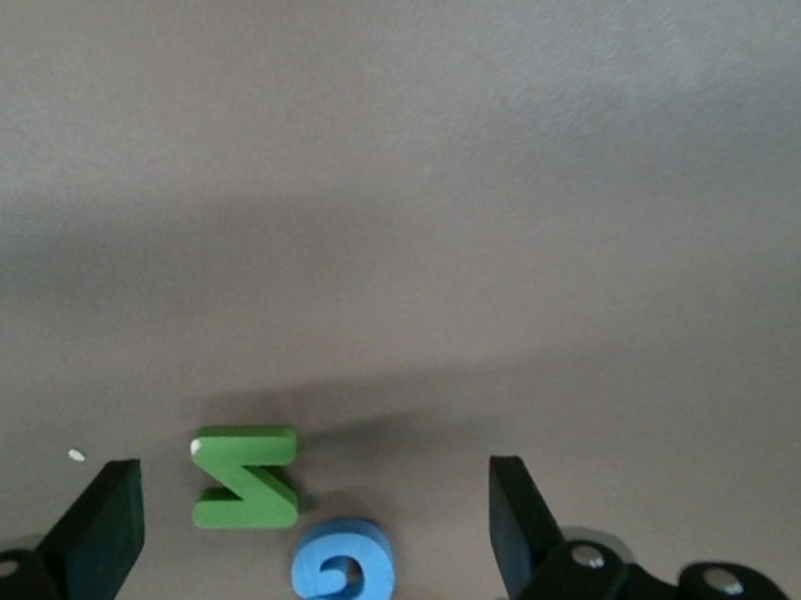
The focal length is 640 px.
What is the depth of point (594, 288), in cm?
18.9
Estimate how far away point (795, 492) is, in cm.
19.9
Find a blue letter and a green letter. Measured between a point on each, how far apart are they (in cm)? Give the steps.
Blue letter: at (342, 574), depth ≈ 19.4 cm
Green letter: at (246, 478), depth ≈ 18.9 cm
Offset in the image plane ≈ 4.3 cm
Depth offset = 19.4 - 18.9 = 0.5 cm
Distance = √(offset in the image plane² + depth offset²) = √(4.3² + 0.5²) = 4.3 cm
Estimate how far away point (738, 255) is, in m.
0.189
